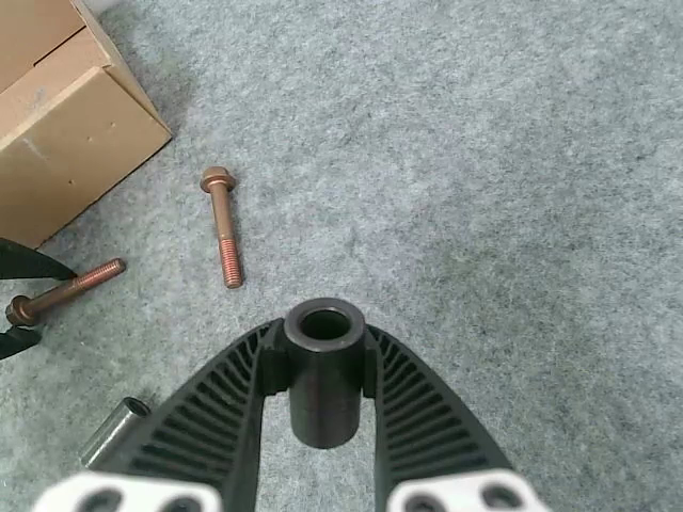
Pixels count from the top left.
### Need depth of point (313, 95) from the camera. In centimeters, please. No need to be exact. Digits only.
31

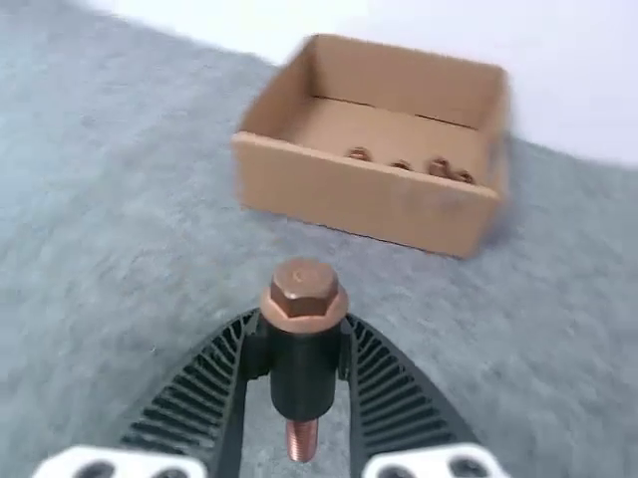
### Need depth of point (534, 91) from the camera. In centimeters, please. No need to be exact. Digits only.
43

